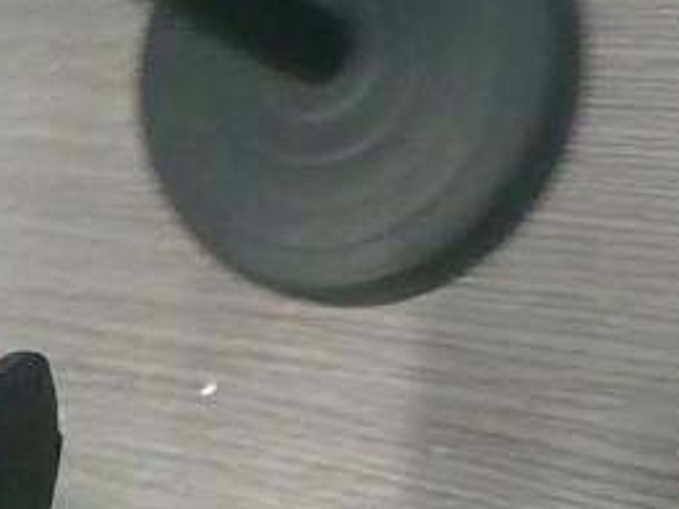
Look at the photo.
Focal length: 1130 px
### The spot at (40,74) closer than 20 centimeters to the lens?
No.

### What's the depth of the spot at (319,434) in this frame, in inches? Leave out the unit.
10.2

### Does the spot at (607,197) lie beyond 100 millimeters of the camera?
Yes.

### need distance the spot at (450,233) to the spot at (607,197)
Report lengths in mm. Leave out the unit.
34

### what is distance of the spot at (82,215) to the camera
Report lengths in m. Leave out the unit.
0.296

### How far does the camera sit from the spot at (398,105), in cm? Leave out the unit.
24.2

